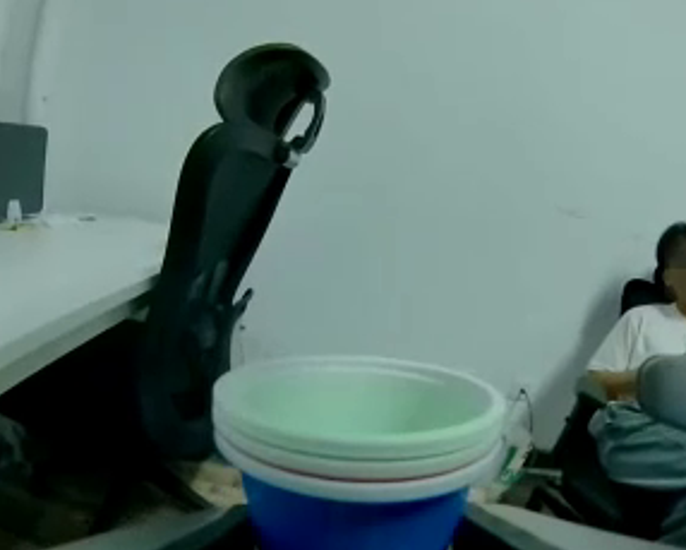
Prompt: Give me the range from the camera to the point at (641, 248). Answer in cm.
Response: The point at (641, 248) lies at roughly 113 cm from the camera.

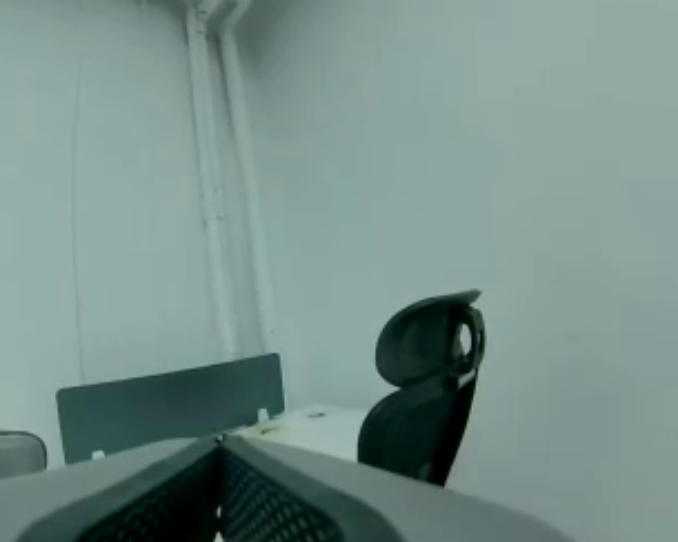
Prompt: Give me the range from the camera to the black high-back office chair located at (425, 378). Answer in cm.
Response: The black high-back office chair located at (425, 378) lies at roughly 62 cm from the camera.

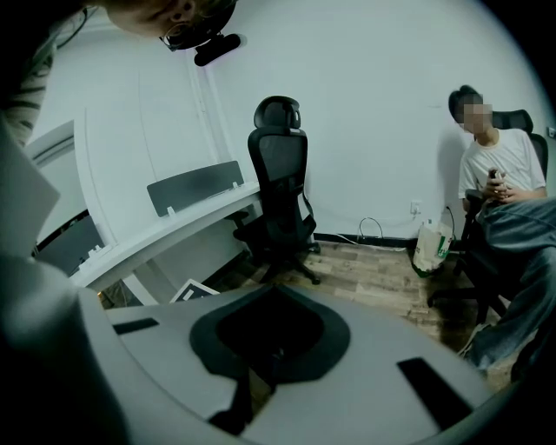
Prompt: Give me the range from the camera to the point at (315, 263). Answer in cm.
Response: The point at (315, 263) lies at roughly 107 cm from the camera.

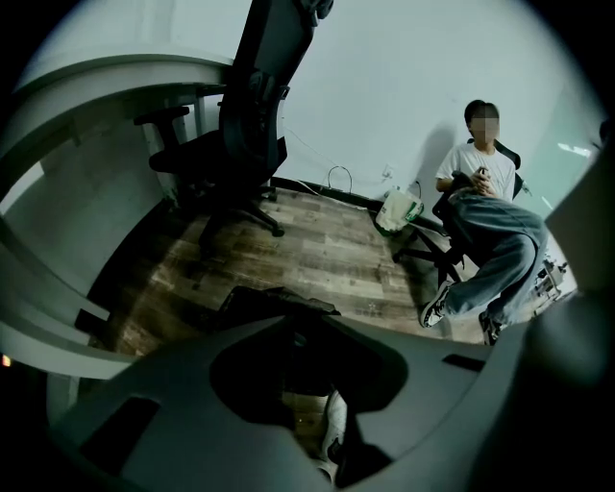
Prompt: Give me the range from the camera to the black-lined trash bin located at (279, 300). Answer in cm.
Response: The black-lined trash bin located at (279, 300) lies at roughly 32 cm from the camera.

